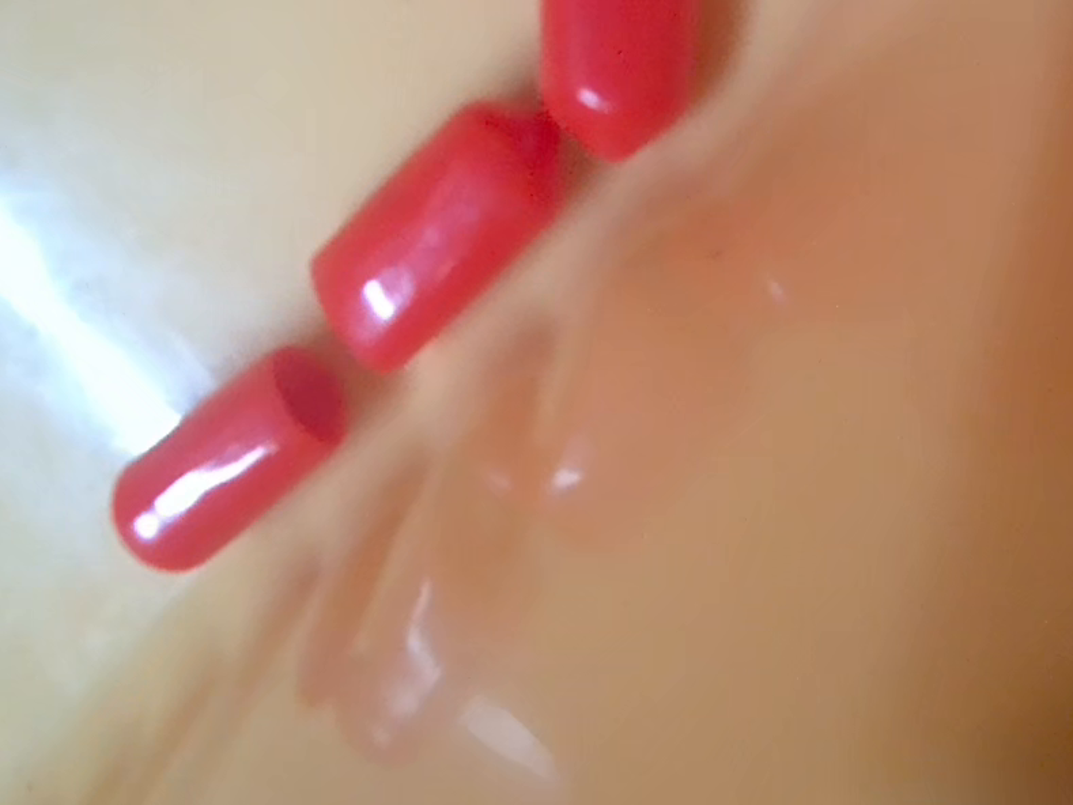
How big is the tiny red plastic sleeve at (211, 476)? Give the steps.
Real size ≈ 2.5 cm
Edge pixels: (128, 548), (332, 373)
Apparent size = √((332 - 128)² + (548 - 373)²) = 269 px
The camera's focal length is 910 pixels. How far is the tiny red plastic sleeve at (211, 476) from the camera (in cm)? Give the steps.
Depth = focal length × real size / apparent size = 910 × 2.5 / 269 = 8.5 cm
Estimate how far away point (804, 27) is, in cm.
7.2
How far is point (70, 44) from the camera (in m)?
0.08
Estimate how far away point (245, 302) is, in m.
0.09
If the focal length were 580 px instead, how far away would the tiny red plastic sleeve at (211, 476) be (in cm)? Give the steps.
Depth = focal length × real size / apparent size = 580 × 2.5 / 269 = 5.4 cm
